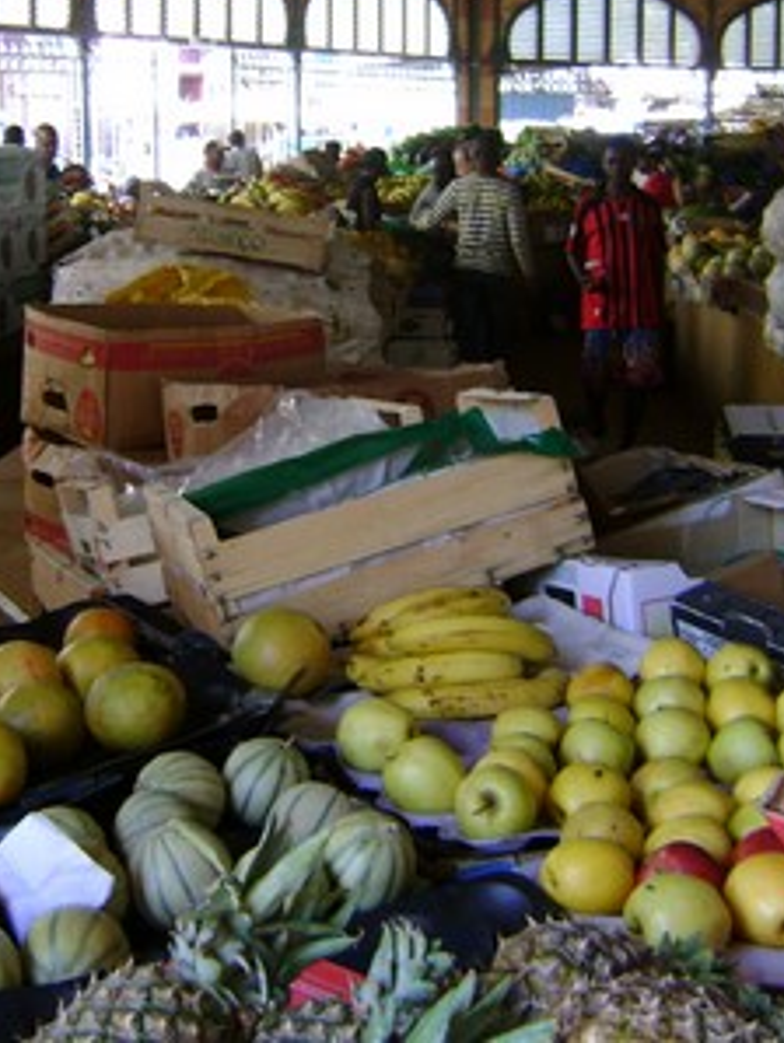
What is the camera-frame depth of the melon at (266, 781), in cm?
233.8
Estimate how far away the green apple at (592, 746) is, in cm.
241.0
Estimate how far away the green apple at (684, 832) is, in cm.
215.2
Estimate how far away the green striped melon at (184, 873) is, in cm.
208.0
